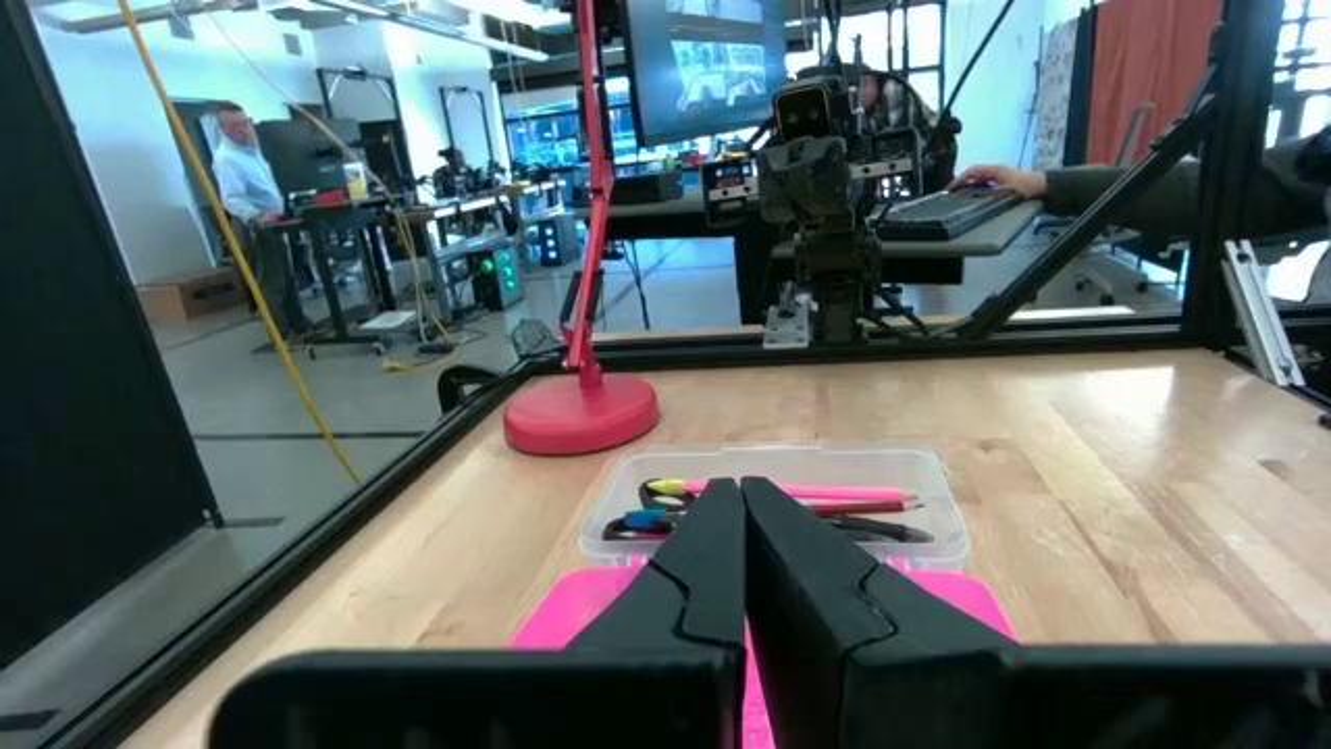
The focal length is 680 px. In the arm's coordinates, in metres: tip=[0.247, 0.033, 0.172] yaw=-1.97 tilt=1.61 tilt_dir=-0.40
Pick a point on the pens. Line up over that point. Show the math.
Pens: at (832, 492)
Spot straight below the gripper: below the image
Error right in the image ~ 0.079 m
Error up in the image ~ 0.299 m
Image right, in the arm's axes = (cos(yaw), sin(yaw)) = (cos(-1.97), sin(-1.97)) = (-0.389, -0.921)
Image up, in the arm's axes = (-sin(yaw), cos(yaw)) = (0.921, -0.389)
Move = error right * image right + error up * image up = 0.079 * (-0.389, -0.921) + 0.299 * (0.921, -0.389) = (0.245, -0.189) m
Goal = tip + move = (0.247, 0.033) + (0.245, -0.189) = (0.492, -0.156) m
Length of the move = sqrt(0.245**2 + (-0.189)**2) = 0.309 m
Lined up before the move (within 0.02 m)? 0.309 >= 0.02, so no
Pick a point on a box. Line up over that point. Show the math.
Box: at (941, 527)
Spot straight below the gripper: below the image
Error right in the image ~ 0.136 m
Error up in the image ~ 0.261 m
Image right, in the arm's axes = (cos(yaw), sin(yaw)) = (cos(-1.97), sin(-1.97)) = (-0.389, -0.921)
Image up, in the arm's axes = (-sin(yaw), cos(yaw)) = (0.921, -0.389)
Move = error right * image right + error up * image up = 0.136 * (-0.389, -0.921) + 0.261 * (0.921, -0.389) = (0.187, -0.227) m
Goal = tip + move = (0.247, 0.033) + (0.187, -0.227) = (0.434, -0.194) m
Length of the move = sqrt(0.187**2 + (-0.227)**2) = 0.294 m
Lined up before the move (within 0.02 m)? 0.294 >= 0.02, so no
